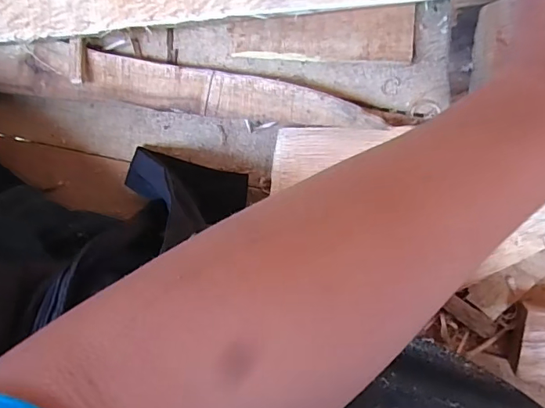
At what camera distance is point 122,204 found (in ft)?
1.18

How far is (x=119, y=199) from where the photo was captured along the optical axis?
358 millimetres

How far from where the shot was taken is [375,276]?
5.85 inches

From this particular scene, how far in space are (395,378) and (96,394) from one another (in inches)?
5.60

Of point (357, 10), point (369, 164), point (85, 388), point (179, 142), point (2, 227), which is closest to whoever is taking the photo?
point (85, 388)

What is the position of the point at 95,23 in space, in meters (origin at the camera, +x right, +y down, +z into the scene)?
(-0.118, -0.121, 0.310)

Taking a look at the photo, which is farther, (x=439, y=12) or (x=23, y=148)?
(x=23, y=148)

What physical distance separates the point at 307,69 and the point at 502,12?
12.5cm

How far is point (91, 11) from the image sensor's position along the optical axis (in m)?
0.31

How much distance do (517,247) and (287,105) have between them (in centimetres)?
17.7

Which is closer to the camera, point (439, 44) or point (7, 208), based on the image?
point (7, 208)

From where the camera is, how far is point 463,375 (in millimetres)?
208

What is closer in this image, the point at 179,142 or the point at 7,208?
the point at 7,208

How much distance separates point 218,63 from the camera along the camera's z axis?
1.104 feet

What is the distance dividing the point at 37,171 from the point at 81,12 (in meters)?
0.12

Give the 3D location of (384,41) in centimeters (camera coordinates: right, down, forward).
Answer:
(7.5, -10.9, 31.2)

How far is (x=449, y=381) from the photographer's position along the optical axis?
20.4 centimetres

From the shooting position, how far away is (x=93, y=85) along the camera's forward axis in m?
0.33

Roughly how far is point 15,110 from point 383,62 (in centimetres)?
28.0

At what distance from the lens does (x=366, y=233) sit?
151 mm

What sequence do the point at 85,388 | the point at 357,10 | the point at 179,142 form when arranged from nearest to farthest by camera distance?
the point at 85,388
the point at 357,10
the point at 179,142

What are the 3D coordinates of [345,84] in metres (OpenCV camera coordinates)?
(0.051, -0.085, 0.327)

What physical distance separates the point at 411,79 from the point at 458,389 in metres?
0.21
